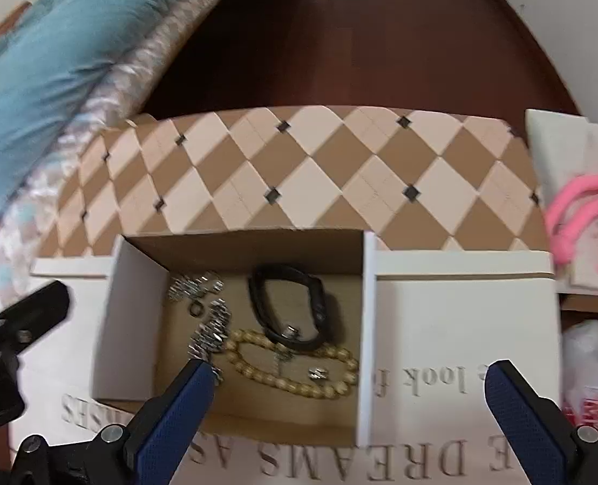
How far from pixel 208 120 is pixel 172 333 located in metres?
0.23

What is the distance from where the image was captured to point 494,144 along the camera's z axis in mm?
278

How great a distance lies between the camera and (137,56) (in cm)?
50.2

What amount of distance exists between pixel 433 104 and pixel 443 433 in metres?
0.96

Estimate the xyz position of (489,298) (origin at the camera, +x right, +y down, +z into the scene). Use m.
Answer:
(0.145, 0.042, 0.221)

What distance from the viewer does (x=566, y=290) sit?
0.44 m

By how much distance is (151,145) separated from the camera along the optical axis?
36.1 centimetres

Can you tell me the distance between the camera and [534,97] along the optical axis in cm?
86.6

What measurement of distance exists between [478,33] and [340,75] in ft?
2.24

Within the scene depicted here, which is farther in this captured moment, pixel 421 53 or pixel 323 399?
pixel 421 53

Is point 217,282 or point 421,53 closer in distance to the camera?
point 217,282

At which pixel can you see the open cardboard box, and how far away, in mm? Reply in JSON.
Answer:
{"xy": [243, 247], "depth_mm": 221}

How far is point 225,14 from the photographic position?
139.5cm

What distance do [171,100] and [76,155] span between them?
0.84 metres

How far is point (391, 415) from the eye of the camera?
0.20 meters

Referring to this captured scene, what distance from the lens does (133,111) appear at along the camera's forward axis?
0.51 metres

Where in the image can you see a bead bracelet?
[291, 376]

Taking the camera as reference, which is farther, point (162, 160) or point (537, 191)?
point (162, 160)

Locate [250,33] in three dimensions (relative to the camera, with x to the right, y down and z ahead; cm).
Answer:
(-24.5, -91.4, 124.4)
